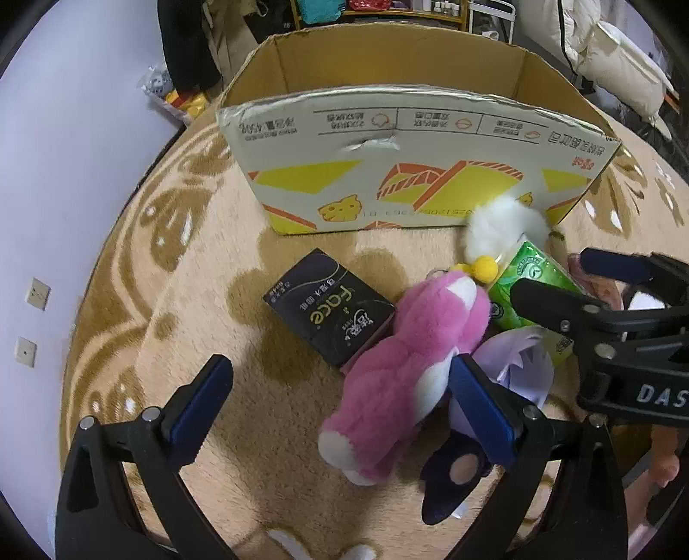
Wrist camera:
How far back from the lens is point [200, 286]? 0.181m.
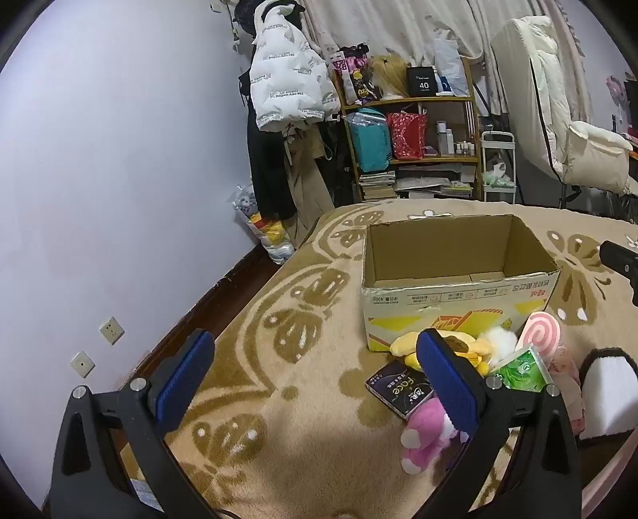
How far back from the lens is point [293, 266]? 0.534m.
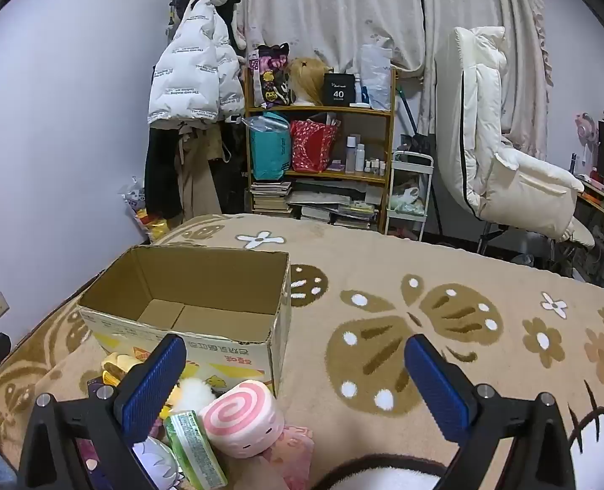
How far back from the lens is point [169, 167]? 1.063m.
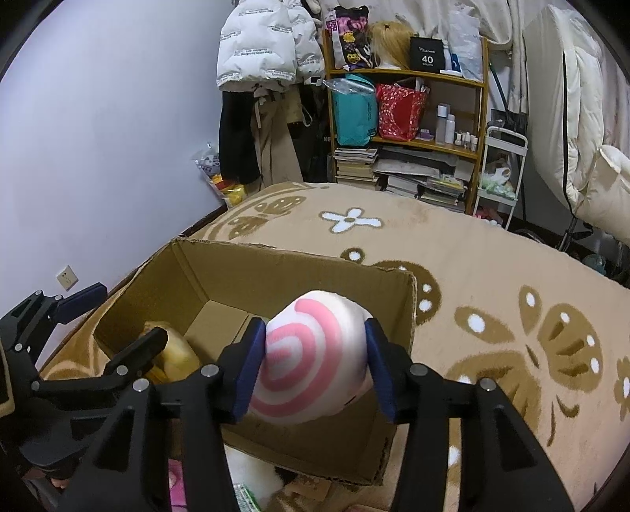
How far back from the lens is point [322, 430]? 0.179m.
